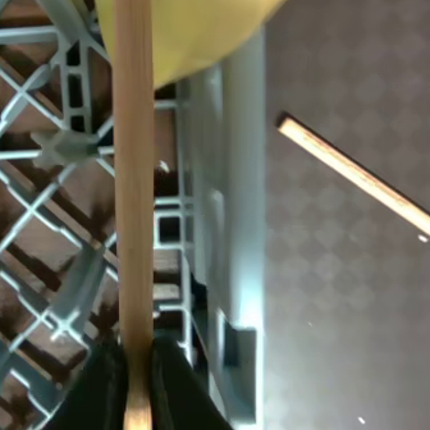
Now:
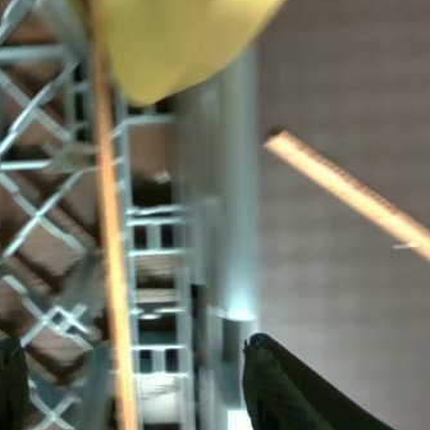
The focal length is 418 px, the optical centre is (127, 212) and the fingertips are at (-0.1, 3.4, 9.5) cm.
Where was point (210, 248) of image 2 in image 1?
[215, 247]
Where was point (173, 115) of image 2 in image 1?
[175, 102]
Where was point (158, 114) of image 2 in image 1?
[158, 99]
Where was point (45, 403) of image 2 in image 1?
[40, 403]
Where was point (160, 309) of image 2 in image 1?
[163, 305]
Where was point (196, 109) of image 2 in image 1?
[199, 96]
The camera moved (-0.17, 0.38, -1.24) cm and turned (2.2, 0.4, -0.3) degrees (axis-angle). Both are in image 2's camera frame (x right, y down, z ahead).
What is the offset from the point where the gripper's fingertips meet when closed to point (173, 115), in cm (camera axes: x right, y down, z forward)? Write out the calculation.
Match in image 1: (175, 102)
Lens distortion: small
Without the rotation = (175, 102) rotated by (-2.2, -0.4, 0.3) degrees = (172, 119)
Disparity in y = 119 - 115 = 4 px, too small to triangulate
Depth: about 20.8 cm
Right of the camera = (x - centre x) * depth / focal length = (173 - 127) * 20.8 / 418 = 2.3 cm
Down from the camera = (y - centre y) * depth / focal length = (115 - 212) * 20.8 / 418 = -4.8 cm
Offset = (right, down, depth) - fingertips = (2.3, -4.8, 20.8) - (-0.1, 3.4, 9.5) = (2.4, -8.2, 11.3) cm
Is that point where the fingertips would close? no
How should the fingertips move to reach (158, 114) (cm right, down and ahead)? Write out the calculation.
Match in image 1: (158, 99)
Lens distortion: small
Without the rotation = (158, 99) rotated by (-2.2, -0.4, 0.3) degrees = (155, 116)
Disparity in x = 155 - 158 = -3 px, too small to triangulate
Depth: about 20.9 cm
Right of the camera = (x - centre x) * depth / focal length = (158 - 127) * 20.9 / 418 = 1.6 cm
Down from the camera = (y - centre y) * depth / focal length = (114 - 212) * 20.9 / 418 = -4.9 cm
Offset = (right, down, depth) - fingertips = (1.6, -4.9, 20.9) - (-0.1, 3.4, 9.5) = (1.7, -8.3, 11.4) cm
Is that point where the fingertips would close? no
